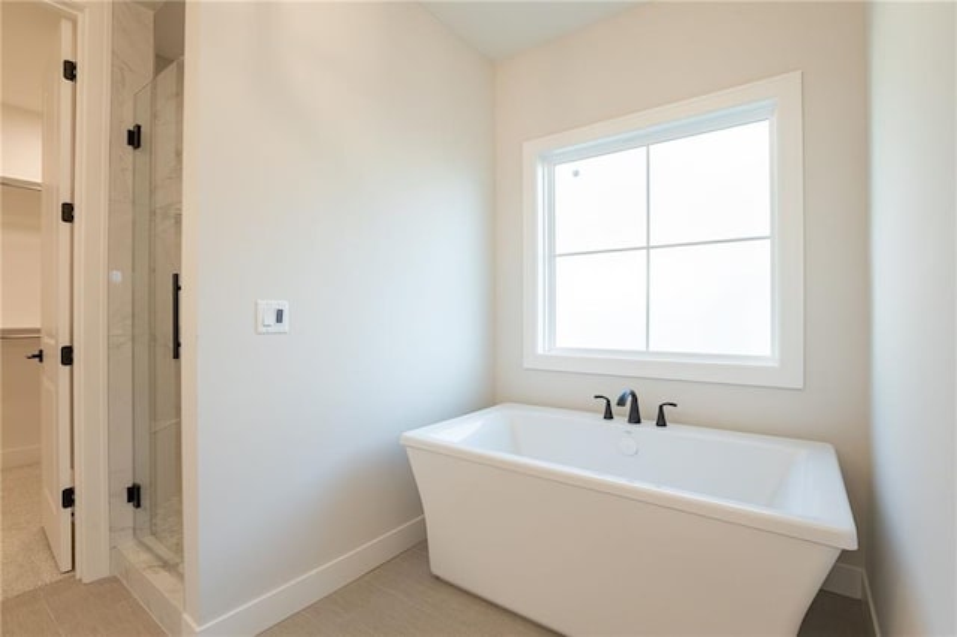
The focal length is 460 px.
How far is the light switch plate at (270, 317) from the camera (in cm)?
172.9
